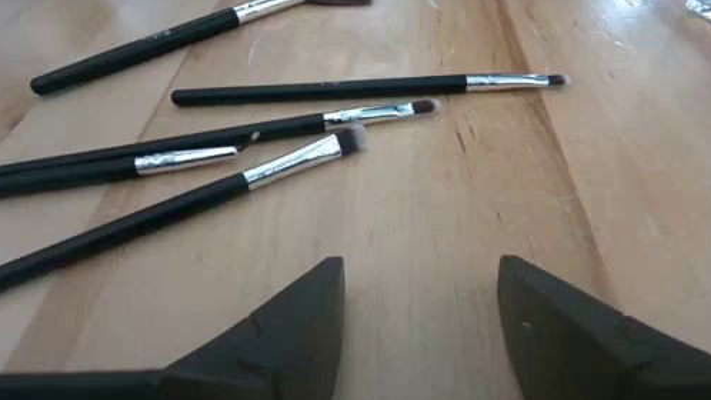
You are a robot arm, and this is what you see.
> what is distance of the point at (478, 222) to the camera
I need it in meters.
0.127 m.
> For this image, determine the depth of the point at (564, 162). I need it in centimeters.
14.0 cm.
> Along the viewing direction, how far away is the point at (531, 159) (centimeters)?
14.2 cm.
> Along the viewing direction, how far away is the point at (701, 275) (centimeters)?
11.1 cm.
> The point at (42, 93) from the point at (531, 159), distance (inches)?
7.0 in.
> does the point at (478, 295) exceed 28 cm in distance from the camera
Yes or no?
No.
